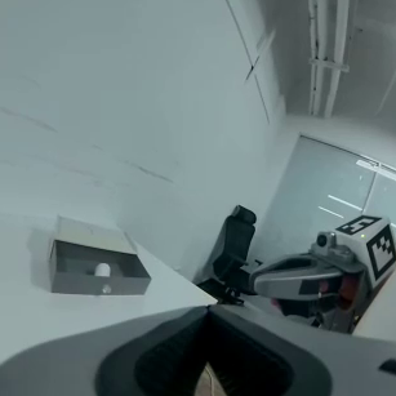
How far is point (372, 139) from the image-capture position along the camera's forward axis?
6.522 feet

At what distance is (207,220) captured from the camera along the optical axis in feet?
5.67

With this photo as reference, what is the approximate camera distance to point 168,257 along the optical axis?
1406 millimetres

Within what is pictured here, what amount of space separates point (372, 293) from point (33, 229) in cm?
76.8

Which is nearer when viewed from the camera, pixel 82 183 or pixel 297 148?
pixel 82 183

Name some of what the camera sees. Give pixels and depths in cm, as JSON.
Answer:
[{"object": "box", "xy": [97, 264], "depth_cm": 46.8}]

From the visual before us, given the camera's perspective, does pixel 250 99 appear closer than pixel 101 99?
No

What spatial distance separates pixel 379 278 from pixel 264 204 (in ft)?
7.96

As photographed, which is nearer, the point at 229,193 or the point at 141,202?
the point at 141,202

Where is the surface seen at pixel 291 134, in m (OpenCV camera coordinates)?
(1.264, -0.886, 2.466)

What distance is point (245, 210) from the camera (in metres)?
2.30

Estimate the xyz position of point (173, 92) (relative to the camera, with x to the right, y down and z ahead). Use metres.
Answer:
(-0.118, -0.504, 0.870)

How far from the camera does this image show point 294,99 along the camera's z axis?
8.056 feet

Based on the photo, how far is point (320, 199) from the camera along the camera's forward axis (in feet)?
7.36

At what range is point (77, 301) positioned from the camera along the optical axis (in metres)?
0.32

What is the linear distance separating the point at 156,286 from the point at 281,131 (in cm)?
264.9

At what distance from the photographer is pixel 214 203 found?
1.72m

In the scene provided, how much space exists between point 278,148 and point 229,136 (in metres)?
1.36
